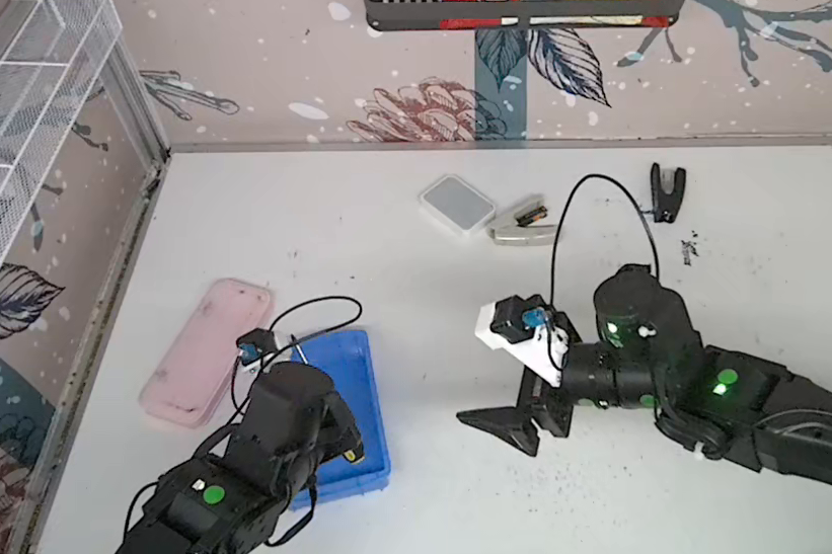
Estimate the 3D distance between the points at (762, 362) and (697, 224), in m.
0.56
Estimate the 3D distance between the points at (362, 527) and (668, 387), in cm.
44.5
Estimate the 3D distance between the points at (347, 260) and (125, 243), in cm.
37.5
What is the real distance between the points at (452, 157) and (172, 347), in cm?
53.9
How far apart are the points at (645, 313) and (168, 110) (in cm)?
93.9
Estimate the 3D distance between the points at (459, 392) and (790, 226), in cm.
58.0
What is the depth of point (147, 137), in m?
1.22
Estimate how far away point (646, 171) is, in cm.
118.6
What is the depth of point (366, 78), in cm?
118.3
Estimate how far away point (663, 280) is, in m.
1.08
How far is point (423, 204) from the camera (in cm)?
113.2
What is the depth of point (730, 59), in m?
1.16
